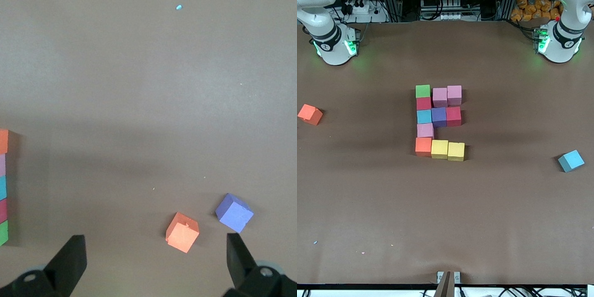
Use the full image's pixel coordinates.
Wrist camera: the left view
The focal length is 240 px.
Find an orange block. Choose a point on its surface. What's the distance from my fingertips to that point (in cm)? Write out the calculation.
Where the fingertips would meet: pixel (156, 236), depth ≈ 16.4 cm
Orange block: pixel (182, 232), depth ≈ 56.3 cm
Forward = object depth - fingertip depth = 56.3 - 16.4 = 39.9 cm
Right of the fingertips ≈ 3.3 cm
Down from the fingertips ≈ 13.5 cm
Distance = √(forward² + right² + down²) = √(39.9² + 3.3² + 13.5²) = 42.3 cm
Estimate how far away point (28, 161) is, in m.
0.599
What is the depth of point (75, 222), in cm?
62.6
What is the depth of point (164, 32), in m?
0.539
